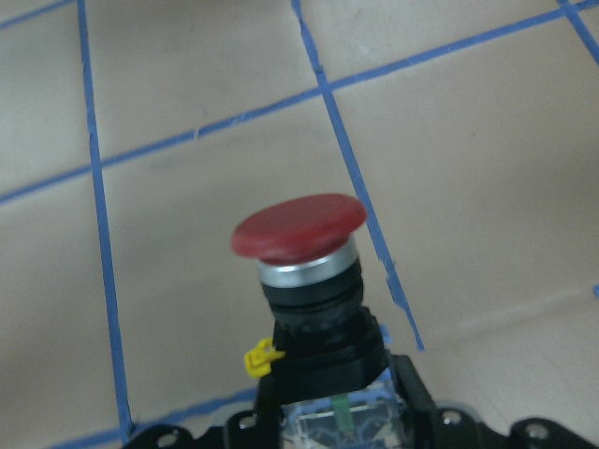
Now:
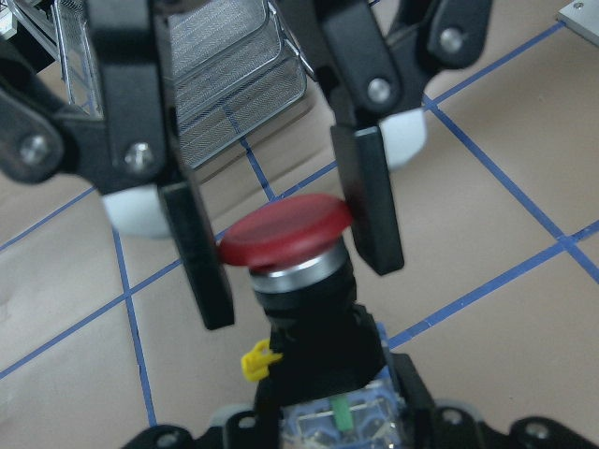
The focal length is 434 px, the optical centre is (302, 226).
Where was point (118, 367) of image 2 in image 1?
[58, 70]
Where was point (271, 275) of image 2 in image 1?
moved
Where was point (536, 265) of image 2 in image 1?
[531, 28]
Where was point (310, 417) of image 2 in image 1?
moved
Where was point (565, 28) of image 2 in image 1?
out of view
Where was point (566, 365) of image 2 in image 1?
[534, 115]
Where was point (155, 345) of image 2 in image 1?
[105, 54]
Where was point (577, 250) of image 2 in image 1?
[574, 20]
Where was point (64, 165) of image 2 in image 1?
moved
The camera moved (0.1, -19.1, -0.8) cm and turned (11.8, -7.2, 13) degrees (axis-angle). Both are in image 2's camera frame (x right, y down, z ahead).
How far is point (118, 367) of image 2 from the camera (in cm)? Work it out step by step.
Same point in image 1: (58, 70)
Lens distortion: small
With the camera's turn undone = (58, 70) rotated by (-11.8, 7.2, -13) degrees = (117, 217)
Shift in y = 217 - 367 = -150 px
Pixels from centre = 217 - 226 = -9 px
Depth = (focal length · move down - pixels from centre · move ahead) / shift = (434 · (-19.1) - (-9) · (-0.8)) / (-150) = (-8289.4 - 7.2) / (-150) = -8296.6 / (-150) = 55.3 cm
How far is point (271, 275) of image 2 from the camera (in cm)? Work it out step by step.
Same point in image 1: it moved, so can't triangulate
Estimated depth ≈ 11.5 cm
